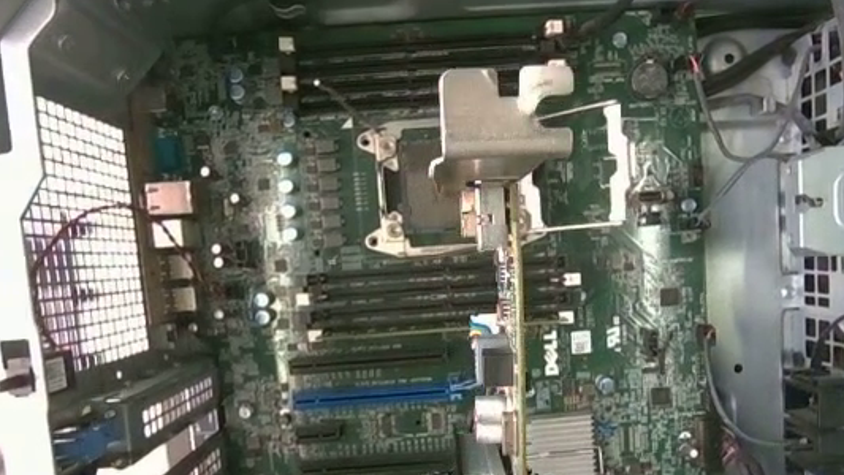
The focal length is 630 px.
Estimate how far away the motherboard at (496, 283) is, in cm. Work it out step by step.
Actual span ≈ 28.9 cm
Edge pixels: (199, 298), (703, 273)
Apparent span = √((703 - 199)² + (298 - 273)²) = 505 px
Distance from the camera = focal length × actual span / apparent span = 630 × 28.9 / 505 = 36.1 cm
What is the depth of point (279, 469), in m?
0.367
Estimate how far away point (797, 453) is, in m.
0.315
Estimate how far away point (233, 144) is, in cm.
34.8
